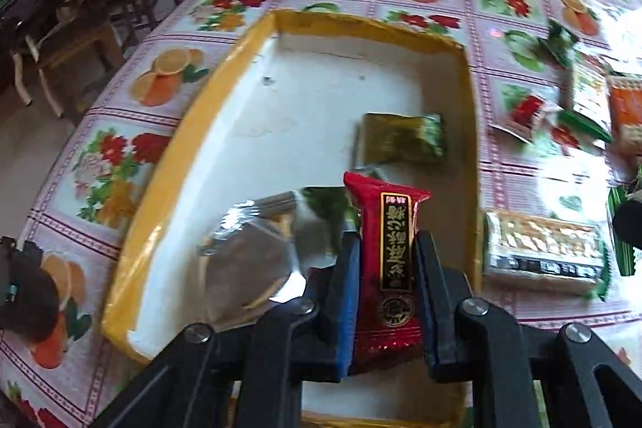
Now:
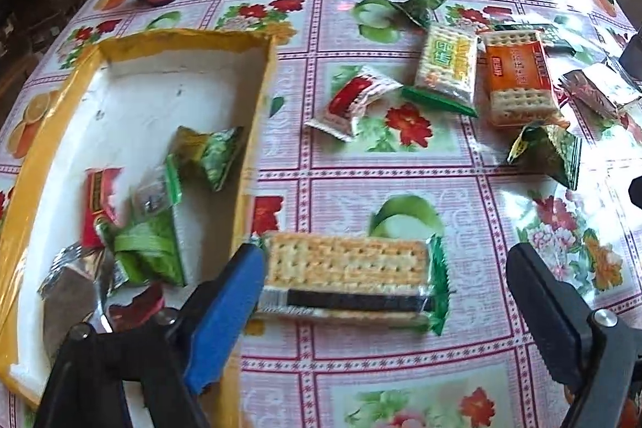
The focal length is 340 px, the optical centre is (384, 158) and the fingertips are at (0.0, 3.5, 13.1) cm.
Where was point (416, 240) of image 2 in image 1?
[591, 225]
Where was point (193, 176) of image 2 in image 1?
[404, 153]
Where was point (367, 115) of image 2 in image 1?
[539, 127]
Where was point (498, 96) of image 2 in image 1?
[626, 129]
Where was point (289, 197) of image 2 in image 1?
[487, 185]
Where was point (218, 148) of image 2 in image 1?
[436, 129]
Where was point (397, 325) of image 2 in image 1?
[575, 291]
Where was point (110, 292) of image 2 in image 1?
[308, 254]
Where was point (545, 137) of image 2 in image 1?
out of view
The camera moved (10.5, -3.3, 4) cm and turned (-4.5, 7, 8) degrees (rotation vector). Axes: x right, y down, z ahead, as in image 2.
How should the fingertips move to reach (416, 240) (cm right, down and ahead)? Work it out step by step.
Match in image 1: (591, 225)
Lens distortion: too large to triangulate
Estimated depth ≈ 18.1 cm
Right of the camera ≈ 1.8 cm
Down from the camera ≈ 4.5 cm
From the fingertips = (right, down, depth) - fingertips = (1.8, 4.5, 18.1) - (0.0, 3.5, 13.1) = (1.8, 1.0, 5.0) cm
Would the fingertips close on that exact spot? no
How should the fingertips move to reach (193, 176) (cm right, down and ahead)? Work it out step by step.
Match in image 1: (404, 153)
Lens distortion: too large to triangulate
Estimated depth ≈ 19.2 cm
Right of the camera ≈ -12.2 cm
Down from the camera ≈ 1.1 cm
From the fingertips = (right, down, depth) - fingertips = (-12.2, 1.1, 19.2) - (0.0, 3.5, 13.1) = (-12.2, -2.4, 6.1) cm
Would the fingertips close on that exact spot? no
